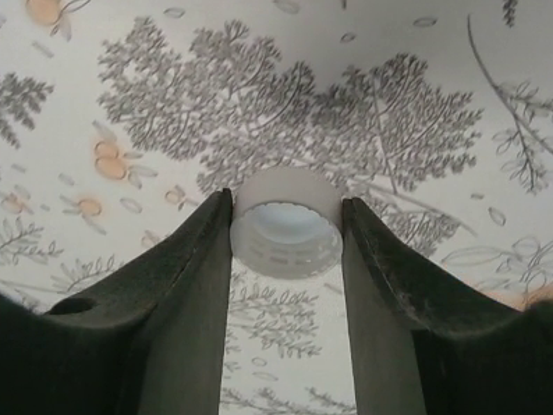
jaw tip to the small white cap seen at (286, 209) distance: 3 millimeters
